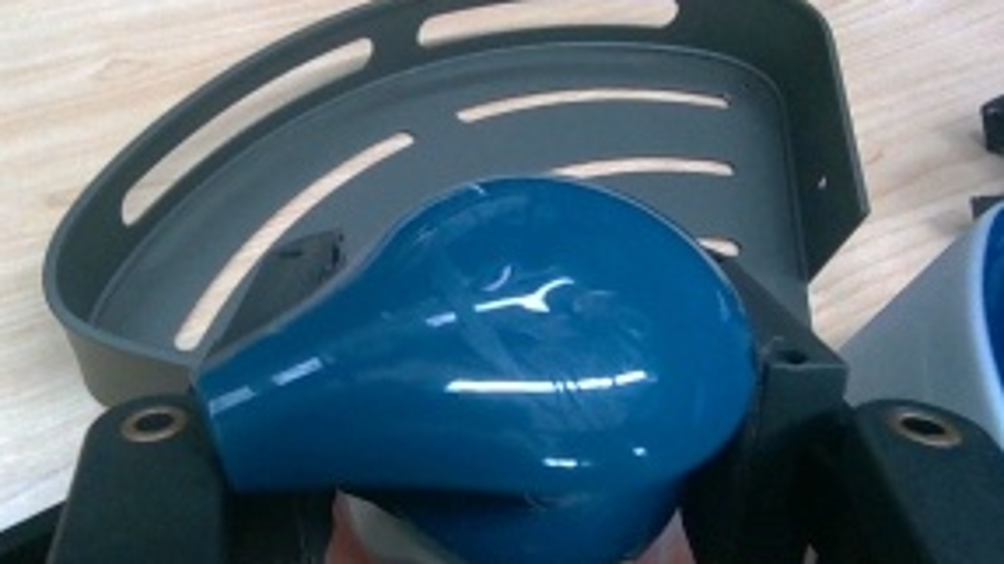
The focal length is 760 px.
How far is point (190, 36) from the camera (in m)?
0.305
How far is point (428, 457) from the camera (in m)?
0.071
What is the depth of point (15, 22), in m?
0.298
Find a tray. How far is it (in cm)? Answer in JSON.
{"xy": [638, 78], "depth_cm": 31.8}
